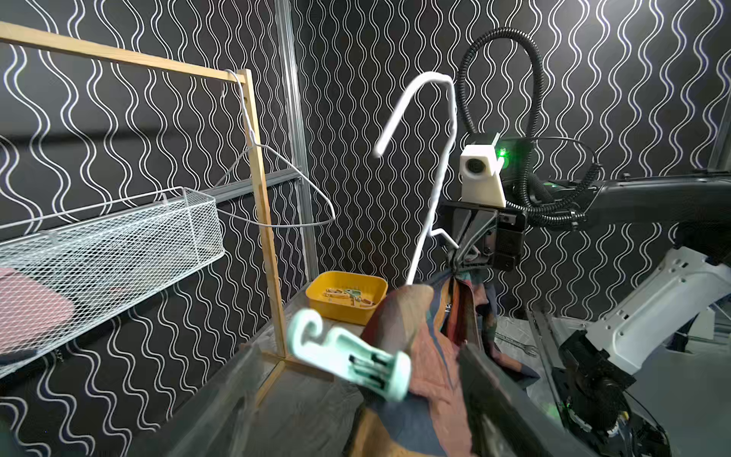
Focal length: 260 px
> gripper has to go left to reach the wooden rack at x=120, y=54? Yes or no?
yes
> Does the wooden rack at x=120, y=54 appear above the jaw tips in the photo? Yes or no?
yes
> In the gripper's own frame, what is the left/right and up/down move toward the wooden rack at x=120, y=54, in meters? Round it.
0.25 m to the left, then 0.11 m up
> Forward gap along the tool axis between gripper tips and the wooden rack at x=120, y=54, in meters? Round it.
0.25 m
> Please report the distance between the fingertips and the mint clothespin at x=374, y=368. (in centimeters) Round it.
1 cm
